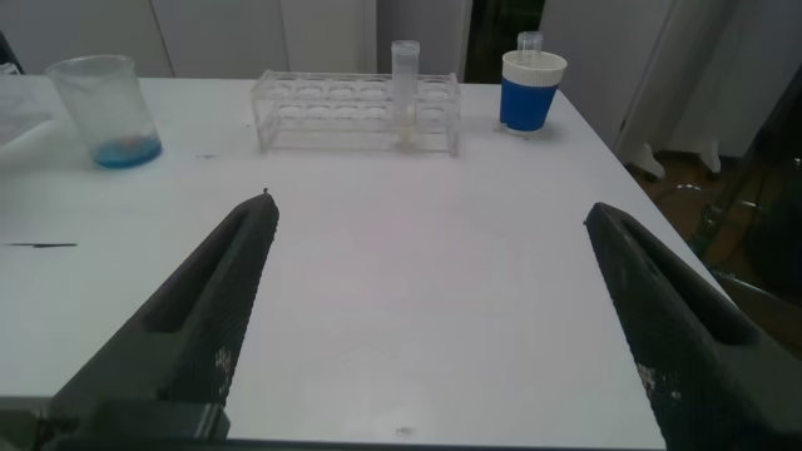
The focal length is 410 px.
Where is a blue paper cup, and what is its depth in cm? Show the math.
Location: (533, 74)
Endpoints: (531, 131), (535, 55)
Size in pixels = sqrt((535 - 531)^2 + (131 - 55)^2) = 76 px
True size ≈ 9.6 cm
Distance = focal length * true size / size in pixels = 410 * 9.6 / 76 = 51.8 cm
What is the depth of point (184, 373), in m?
0.07
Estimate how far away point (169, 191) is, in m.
0.43
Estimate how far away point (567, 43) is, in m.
1.45
